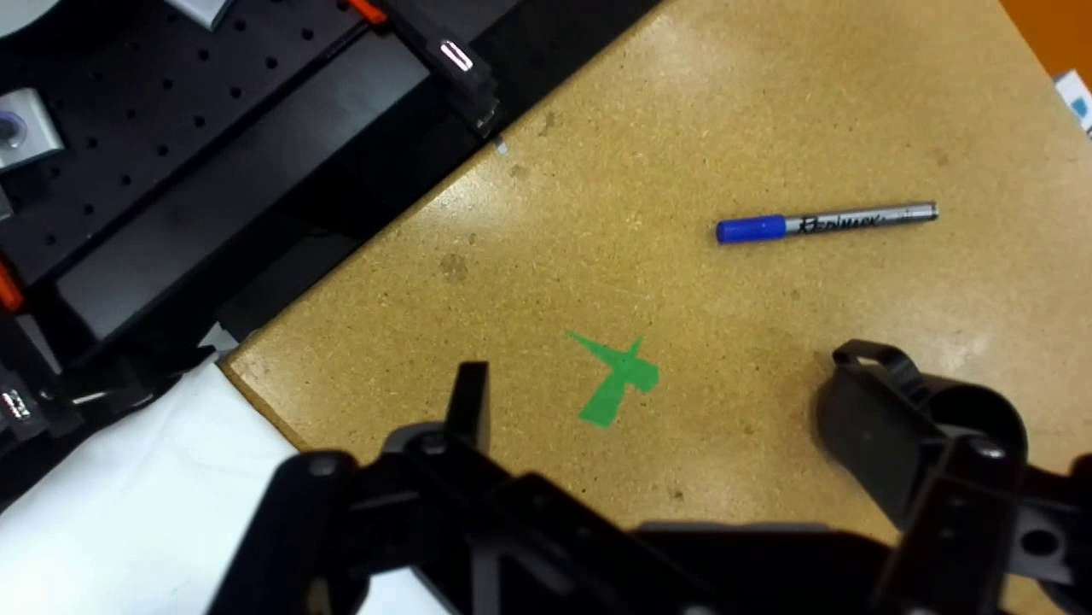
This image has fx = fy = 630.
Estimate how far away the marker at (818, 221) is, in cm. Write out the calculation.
True span ≈ 16.9 cm
Edge pixels: (717, 233), (936, 209)
Apparent span = sqrt((936 - 717)^2 + (233 - 209)^2) = 220 px
Depth = focal length * true span / apparent span = 630 * 16.9 / 220 = 48.4 cm
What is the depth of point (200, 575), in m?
0.43
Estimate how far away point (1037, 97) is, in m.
0.48
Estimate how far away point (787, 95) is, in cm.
45.2
